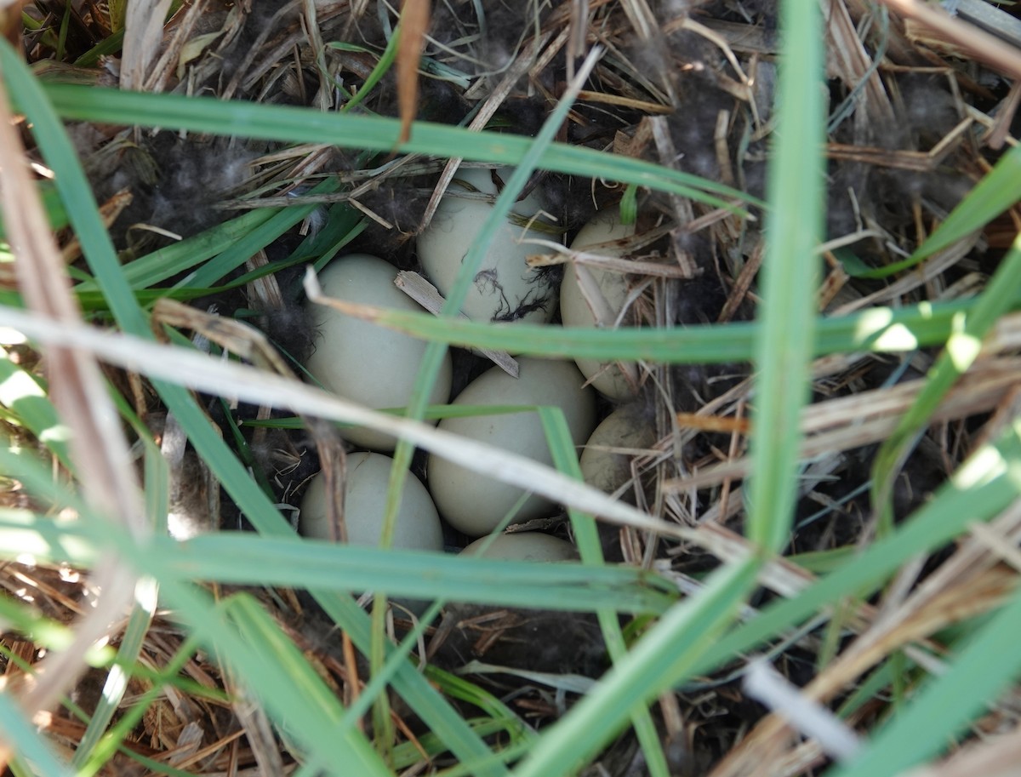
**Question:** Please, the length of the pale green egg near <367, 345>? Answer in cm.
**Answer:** 5.6 cm

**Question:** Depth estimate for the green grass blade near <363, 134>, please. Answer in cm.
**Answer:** 30.7 cm

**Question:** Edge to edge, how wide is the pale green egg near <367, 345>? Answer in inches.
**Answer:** 1.5 in

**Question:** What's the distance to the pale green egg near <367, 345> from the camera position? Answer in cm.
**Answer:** 38.0 cm

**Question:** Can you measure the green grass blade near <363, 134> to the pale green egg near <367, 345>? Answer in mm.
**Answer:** 87 mm

